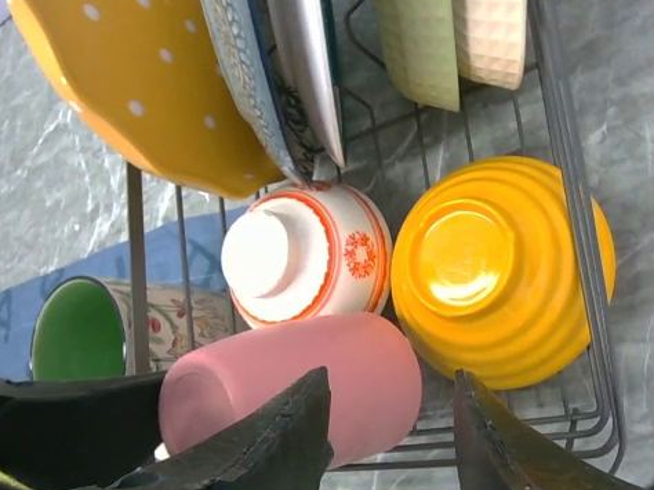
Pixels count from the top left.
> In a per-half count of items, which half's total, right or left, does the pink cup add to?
left
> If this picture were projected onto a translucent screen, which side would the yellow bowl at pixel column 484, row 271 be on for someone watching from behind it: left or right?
left
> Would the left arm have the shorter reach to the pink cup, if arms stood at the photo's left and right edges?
yes
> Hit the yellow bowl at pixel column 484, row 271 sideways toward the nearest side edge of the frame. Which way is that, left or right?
right
